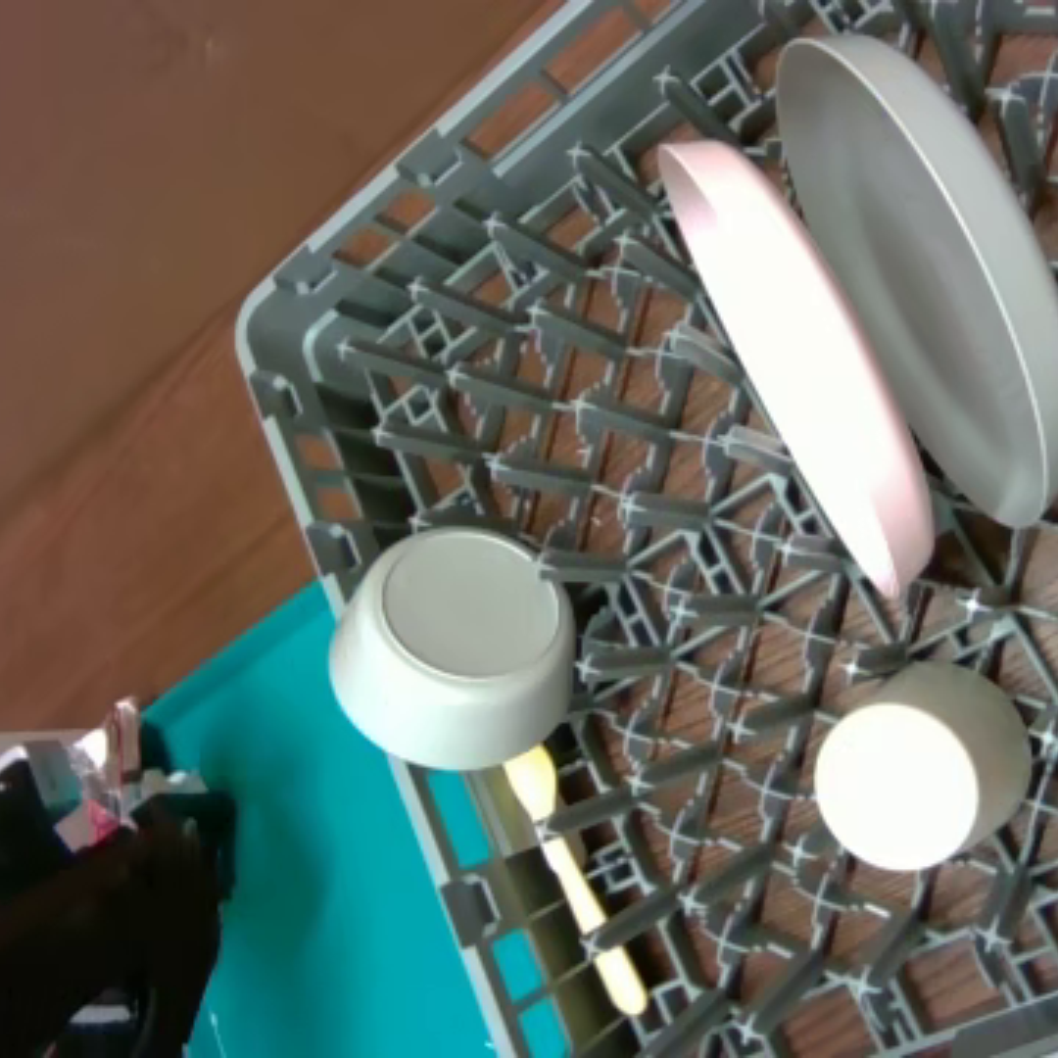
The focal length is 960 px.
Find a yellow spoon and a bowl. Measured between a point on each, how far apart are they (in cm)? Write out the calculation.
Yellow spoon: at (530, 768), depth ≈ 47.3 cm
Bowl: at (451, 645), depth ≈ 41.8 cm
Difference in the image plane ≈ 7.3 cm
Depth difference = 47.3 - 41.8 = 5.5 cm
Distance = √(difference in the image plane² + depth difference²) = √(7.3² + 5.5²) = 9.1 cm
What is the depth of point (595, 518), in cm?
51.3
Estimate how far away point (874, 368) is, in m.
0.27
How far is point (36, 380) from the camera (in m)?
0.67
